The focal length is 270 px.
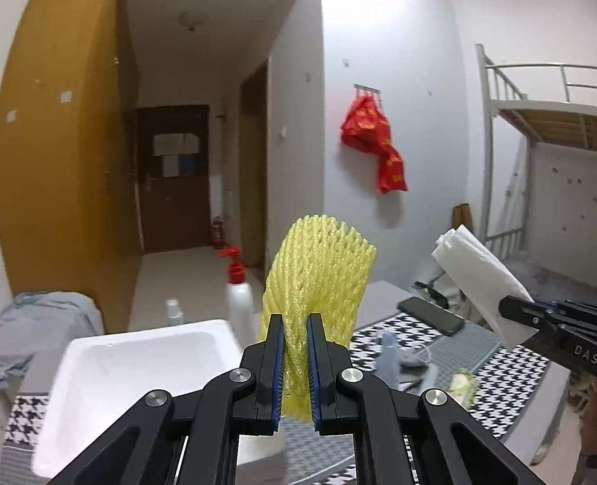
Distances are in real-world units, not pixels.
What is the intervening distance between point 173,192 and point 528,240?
4.117m

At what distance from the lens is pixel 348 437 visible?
0.928ft

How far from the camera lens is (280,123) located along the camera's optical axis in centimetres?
187.4

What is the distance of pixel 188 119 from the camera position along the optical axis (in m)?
3.331

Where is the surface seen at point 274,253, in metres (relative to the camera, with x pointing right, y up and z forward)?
(-0.193, -0.089, 2.230)

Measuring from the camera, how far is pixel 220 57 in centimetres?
278.5

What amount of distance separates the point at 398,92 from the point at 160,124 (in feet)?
10.090

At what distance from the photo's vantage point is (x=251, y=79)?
2296 millimetres

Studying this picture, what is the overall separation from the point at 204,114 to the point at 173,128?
0.489m

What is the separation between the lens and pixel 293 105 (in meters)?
1.672

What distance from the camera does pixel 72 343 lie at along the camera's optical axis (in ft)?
0.645

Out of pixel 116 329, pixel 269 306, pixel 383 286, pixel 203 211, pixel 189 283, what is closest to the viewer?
pixel 269 306

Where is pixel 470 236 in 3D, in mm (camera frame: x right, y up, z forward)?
(144, 6, 198)

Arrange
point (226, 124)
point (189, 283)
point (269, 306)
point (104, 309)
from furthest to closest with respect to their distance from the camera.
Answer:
1. point (226, 124)
2. point (189, 283)
3. point (104, 309)
4. point (269, 306)

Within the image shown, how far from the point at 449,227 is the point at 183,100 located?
11.841ft

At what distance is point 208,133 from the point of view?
350.6cm

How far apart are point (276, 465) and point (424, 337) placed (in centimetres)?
46.0

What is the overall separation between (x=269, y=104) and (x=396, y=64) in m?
1.042

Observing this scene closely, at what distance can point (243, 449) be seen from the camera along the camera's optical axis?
12.5 centimetres

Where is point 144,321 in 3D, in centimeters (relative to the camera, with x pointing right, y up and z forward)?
(-120.0, -61.0, 183.8)

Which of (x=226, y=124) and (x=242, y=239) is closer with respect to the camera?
(x=242, y=239)

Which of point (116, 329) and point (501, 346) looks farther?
point (116, 329)

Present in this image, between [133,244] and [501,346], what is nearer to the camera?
[501,346]
